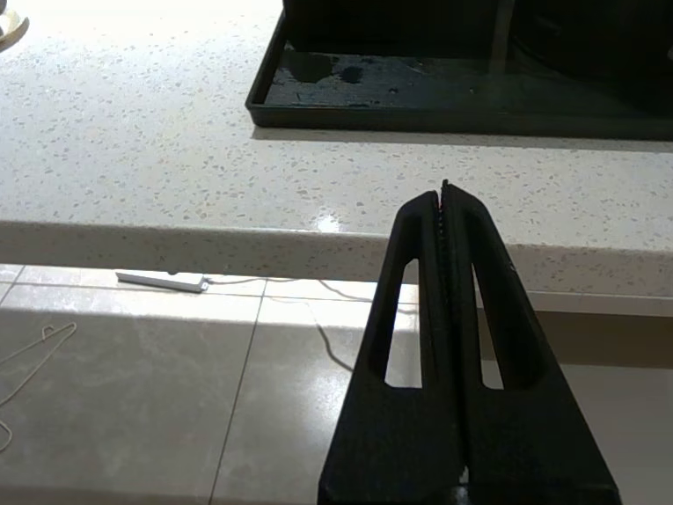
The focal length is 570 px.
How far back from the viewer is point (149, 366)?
3.866ft

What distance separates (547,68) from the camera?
1.292ft

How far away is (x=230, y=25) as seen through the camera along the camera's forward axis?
44.3cm

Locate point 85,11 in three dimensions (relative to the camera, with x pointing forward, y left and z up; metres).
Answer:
(0.470, 0.203, 0.196)

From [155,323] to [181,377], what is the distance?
6.36 inches

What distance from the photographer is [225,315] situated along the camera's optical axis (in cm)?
125.9

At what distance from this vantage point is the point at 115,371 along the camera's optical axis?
1175mm

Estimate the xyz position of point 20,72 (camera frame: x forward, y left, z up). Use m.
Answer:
(0.416, 0.222, 0.128)

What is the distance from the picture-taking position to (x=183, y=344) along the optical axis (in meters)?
1.209

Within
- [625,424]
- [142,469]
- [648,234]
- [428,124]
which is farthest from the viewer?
[142,469]

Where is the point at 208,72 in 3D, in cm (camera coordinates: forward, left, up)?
(40.2, 8.9, 12.7)

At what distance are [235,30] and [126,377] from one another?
2.966 ft

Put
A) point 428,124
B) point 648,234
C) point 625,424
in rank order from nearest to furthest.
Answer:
point 648,234 < point 428,124 < point 625,424

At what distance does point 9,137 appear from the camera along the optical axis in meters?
0.367

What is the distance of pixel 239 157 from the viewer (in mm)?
341

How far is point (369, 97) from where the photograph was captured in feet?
1.255

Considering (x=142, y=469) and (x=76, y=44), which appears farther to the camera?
(x=142, y=469)

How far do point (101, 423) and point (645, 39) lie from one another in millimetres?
1087

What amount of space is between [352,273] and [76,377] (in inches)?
40.47

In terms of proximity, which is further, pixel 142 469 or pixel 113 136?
pixel 142 469

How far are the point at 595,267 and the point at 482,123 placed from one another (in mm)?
113

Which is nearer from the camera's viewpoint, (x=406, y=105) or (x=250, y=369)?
(x=406, y=105)

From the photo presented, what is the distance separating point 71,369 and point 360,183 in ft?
3.450
